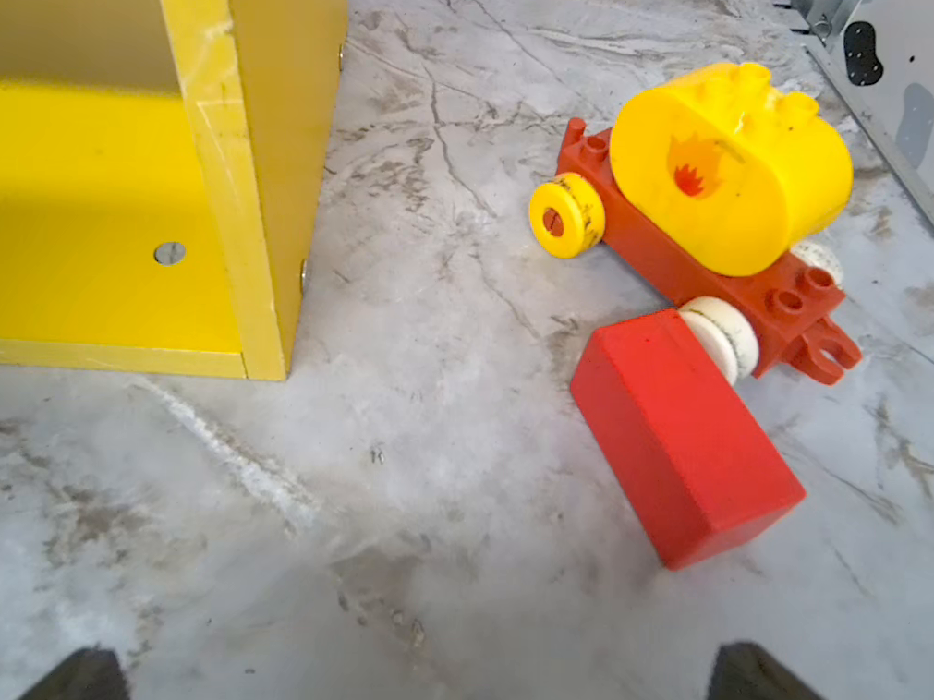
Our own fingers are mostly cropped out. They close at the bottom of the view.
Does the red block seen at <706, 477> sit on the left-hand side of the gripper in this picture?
no

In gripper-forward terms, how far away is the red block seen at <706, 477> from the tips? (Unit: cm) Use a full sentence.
Counting only the direction the gripper points, the red block seen at <706, 477> is ahead of the jaw tips by 5.8 cm.

